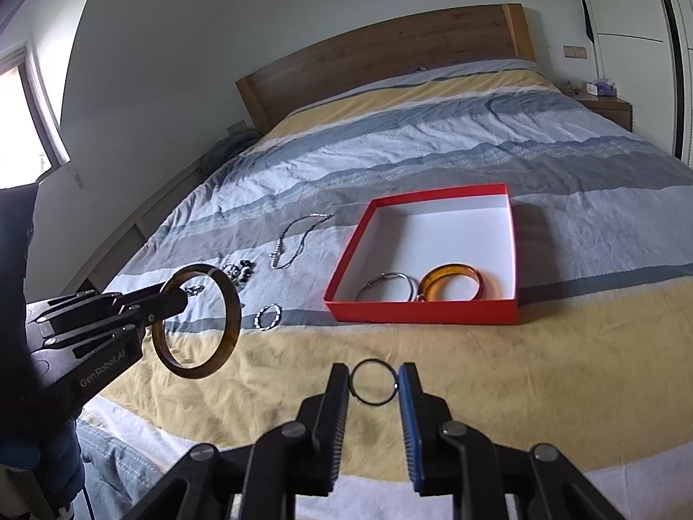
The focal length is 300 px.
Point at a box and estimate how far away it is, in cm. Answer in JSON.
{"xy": [418, 232], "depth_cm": 41.9}
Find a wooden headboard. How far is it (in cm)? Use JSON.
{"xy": [448, 36], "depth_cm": 121.8}
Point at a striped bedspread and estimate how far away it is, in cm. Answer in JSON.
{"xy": [621, 328], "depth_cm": 21.5}
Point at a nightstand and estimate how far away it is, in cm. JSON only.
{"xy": [593, 103], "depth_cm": 106.3}
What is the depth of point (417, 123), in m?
0.884
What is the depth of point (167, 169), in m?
1.522
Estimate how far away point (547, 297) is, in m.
0.274
